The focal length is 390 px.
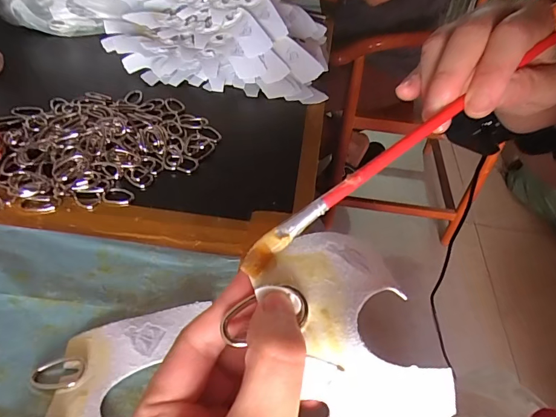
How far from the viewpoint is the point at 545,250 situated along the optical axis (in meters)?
1.32

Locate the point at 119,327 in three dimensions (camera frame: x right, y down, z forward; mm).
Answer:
(-110, 82, 290)

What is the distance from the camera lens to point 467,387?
410 mm

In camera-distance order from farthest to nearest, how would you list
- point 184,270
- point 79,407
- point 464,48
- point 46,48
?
point 46,48 > point 184,270 > point 79,407 > point 464,48

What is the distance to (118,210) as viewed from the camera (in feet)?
1.23

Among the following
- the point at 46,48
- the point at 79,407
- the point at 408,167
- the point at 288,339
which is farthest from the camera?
the point at 408,167

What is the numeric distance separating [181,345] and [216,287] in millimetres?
166

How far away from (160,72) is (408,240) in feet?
3.40

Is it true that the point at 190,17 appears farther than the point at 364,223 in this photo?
No

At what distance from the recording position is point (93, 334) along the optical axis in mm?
288

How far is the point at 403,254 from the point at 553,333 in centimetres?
49.4

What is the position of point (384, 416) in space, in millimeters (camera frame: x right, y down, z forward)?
(37, 71, 139)

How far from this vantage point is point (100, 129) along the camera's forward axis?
1.370 ft

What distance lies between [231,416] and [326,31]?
2.201 feet

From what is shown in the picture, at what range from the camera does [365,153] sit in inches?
50.69

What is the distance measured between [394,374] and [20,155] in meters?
0.41

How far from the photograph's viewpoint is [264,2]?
0.55 m

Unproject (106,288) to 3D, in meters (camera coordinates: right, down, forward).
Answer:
(-0.132, 0.061, 0.318)

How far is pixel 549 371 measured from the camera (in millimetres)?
1113

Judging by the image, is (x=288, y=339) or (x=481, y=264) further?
(x=481, y=264)

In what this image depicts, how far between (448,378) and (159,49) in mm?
526

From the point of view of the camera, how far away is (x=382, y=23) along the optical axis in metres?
0.88
